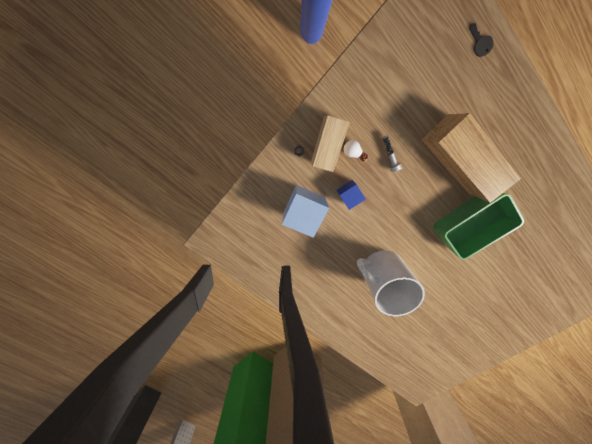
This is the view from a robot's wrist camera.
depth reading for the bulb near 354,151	371 mm
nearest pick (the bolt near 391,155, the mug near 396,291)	The bolt
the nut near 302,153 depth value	389 mm
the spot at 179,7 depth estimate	898 mm
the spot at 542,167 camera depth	406 mm
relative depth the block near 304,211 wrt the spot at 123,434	-1164 mm
